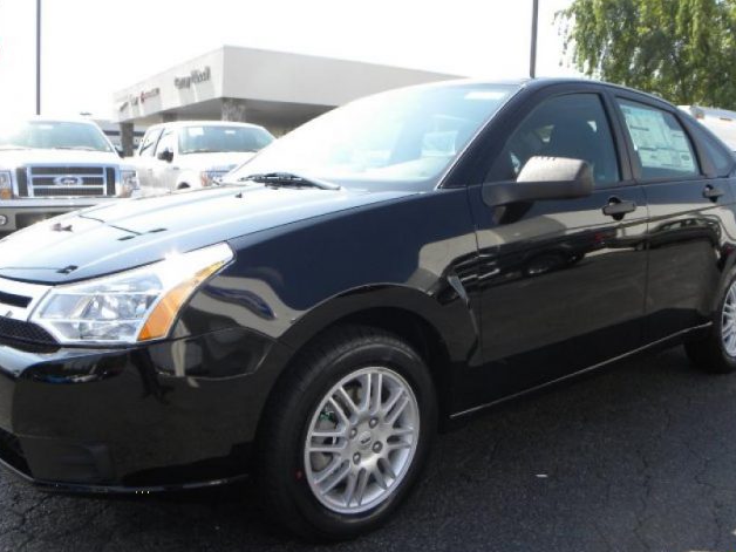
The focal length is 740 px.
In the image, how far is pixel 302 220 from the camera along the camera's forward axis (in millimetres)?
2458

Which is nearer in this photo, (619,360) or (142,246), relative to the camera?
(142,246)

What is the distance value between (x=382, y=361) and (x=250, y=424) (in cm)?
50

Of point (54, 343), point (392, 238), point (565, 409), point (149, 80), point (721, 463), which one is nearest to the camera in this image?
point (54, 343)

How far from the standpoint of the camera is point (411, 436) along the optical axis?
265 centimetres

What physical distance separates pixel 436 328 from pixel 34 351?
4.30 ft

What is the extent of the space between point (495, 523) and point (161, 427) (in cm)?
128

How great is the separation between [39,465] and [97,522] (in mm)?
556

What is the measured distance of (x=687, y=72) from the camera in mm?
27459

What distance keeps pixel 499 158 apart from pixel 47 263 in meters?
1.74

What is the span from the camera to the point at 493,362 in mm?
2864

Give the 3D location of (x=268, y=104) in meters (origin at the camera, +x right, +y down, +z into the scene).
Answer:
(-4.56, -7.89, 33.88)

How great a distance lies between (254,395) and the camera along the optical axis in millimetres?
2226

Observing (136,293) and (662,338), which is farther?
(662,338)

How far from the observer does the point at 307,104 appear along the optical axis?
33.8m

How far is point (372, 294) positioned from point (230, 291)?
19.1 inches

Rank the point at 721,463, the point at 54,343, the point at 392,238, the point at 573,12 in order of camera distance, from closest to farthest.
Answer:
the point at 54,343 < the point at 392,238 < the point at 721,463 < the point at 573,12

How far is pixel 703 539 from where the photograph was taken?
2613mm

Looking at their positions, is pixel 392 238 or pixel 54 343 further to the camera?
pixel 392 238

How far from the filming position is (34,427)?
2.16 metres

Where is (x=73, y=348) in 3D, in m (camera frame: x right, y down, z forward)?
(-0.85, 0.21, 2.13)

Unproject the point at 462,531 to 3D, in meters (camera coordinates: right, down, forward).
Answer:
(0.33, 0.90, 2.63)

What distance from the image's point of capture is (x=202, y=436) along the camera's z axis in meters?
2.19
